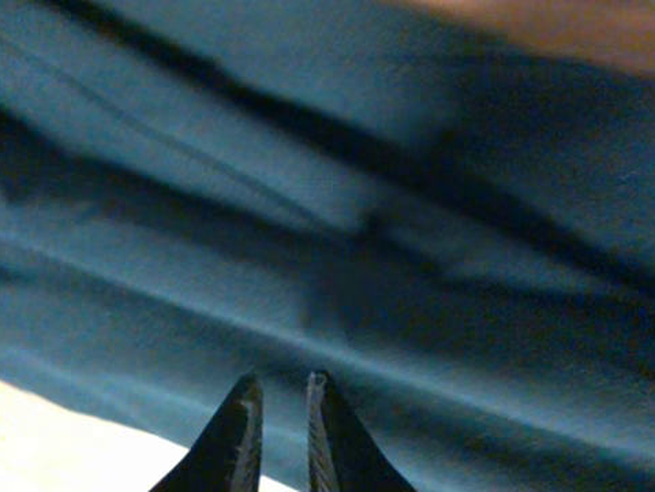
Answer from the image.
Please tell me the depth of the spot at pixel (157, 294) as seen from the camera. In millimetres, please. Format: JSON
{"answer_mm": 129}
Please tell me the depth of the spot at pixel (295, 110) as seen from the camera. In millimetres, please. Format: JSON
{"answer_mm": 122}
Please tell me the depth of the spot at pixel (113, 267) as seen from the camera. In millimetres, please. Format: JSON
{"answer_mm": 130}
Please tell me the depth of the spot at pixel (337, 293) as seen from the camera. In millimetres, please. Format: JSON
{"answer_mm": 118}
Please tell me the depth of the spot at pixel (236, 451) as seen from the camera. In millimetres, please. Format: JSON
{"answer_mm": 69}
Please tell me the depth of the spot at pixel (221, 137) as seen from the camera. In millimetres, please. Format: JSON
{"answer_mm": 123}
